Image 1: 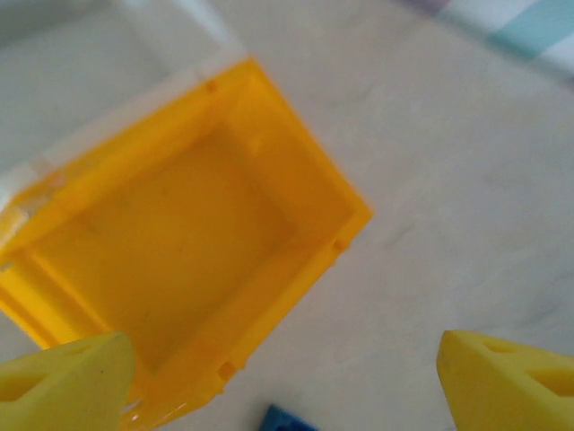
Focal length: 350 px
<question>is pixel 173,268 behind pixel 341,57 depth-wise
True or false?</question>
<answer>False.</answer>
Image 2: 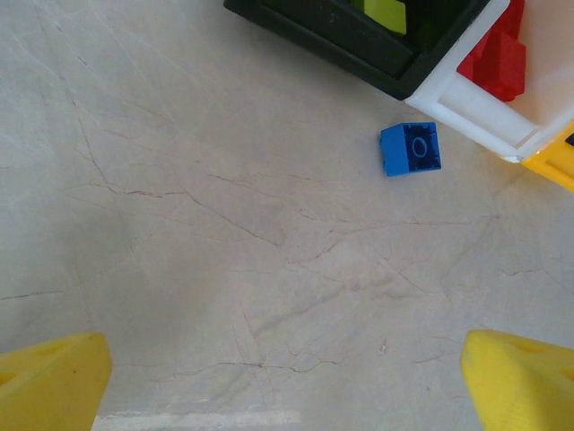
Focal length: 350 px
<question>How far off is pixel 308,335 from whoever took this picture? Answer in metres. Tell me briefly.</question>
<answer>0.210 metres from the camera.</answer>
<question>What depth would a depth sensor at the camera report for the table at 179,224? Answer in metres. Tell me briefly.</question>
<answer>Maybe 0.179 metres.</answer>
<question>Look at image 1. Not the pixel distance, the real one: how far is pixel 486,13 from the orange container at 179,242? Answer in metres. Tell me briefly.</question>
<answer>roughly 0.452 metres</answer>
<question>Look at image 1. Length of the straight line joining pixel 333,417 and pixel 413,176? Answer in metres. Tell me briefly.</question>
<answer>The distance is about 0.224 metres.</answer>
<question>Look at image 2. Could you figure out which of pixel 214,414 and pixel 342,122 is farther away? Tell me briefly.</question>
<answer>pixel 342,122</answer>
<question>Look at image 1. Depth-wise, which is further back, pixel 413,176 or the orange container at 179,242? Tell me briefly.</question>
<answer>Pixel 413,176 lies farther out.</answer>
